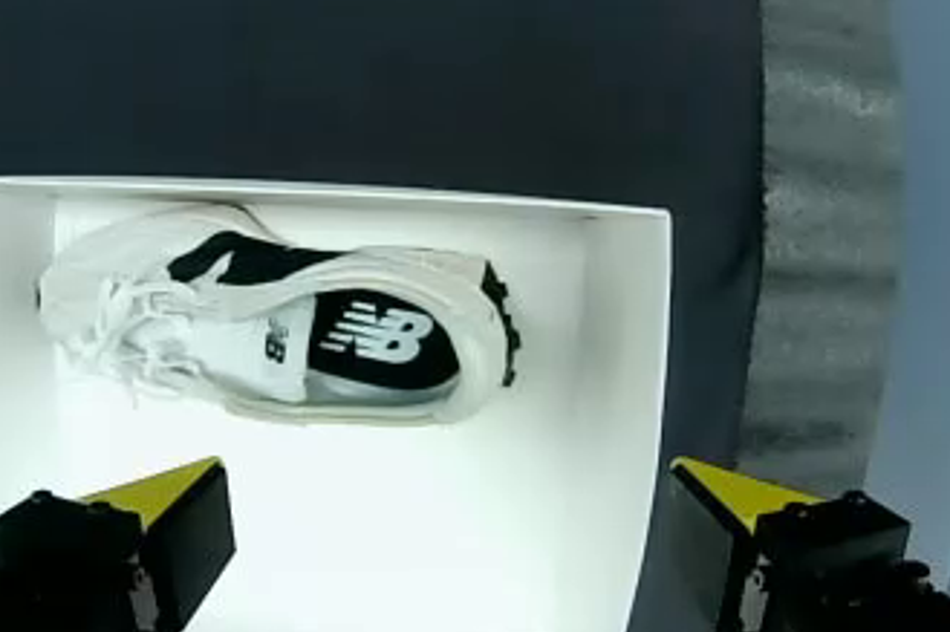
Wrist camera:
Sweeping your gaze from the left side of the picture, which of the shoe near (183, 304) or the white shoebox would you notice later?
the white shoebox
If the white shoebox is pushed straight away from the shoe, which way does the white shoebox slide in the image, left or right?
right
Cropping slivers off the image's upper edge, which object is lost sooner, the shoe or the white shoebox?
the shoe
